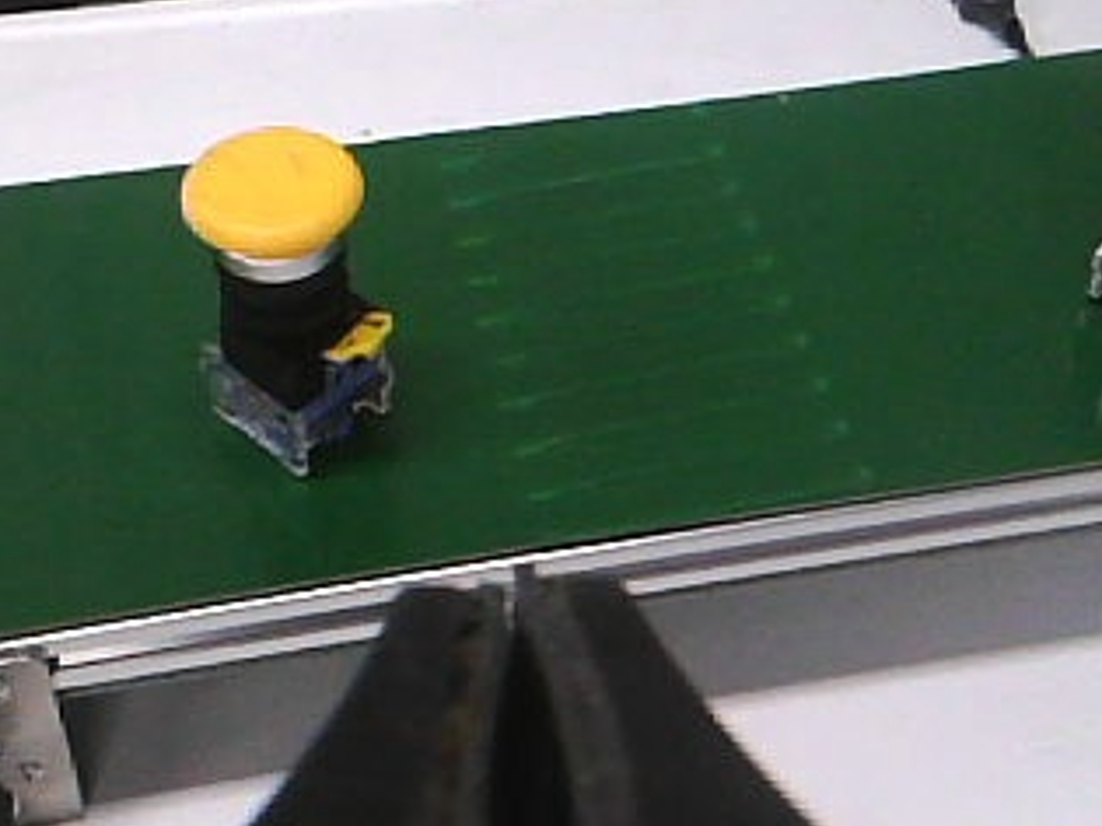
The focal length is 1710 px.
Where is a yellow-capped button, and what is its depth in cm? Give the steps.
Position in the image: (267, 194)
Edges: (183, 192), (362, 192)
Apparent size = 362 - 183 = 179 px
Real size ≈ 3.7 cm
Distance from the camera = focal length × real size / apparent size = 1710 × 3.7 / 179 = 35.3 cm
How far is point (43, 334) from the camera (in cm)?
42.7
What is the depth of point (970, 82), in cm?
49.5
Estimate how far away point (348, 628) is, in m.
0.382
